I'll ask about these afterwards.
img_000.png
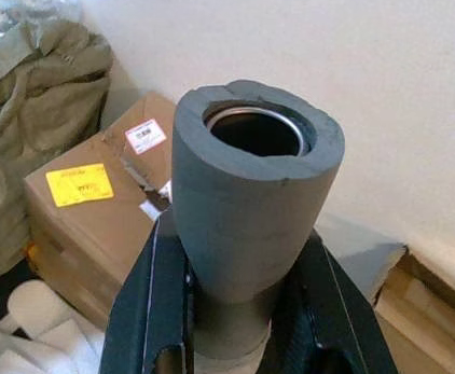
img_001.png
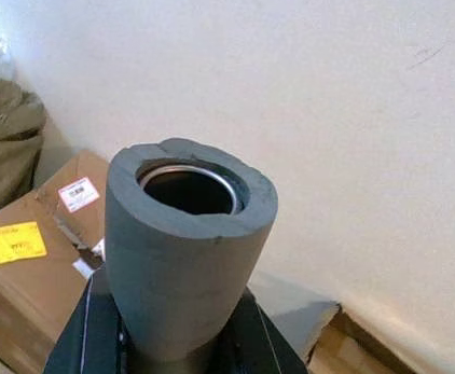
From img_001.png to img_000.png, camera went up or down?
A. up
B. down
B. down
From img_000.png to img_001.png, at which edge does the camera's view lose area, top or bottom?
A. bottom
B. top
A. bottom
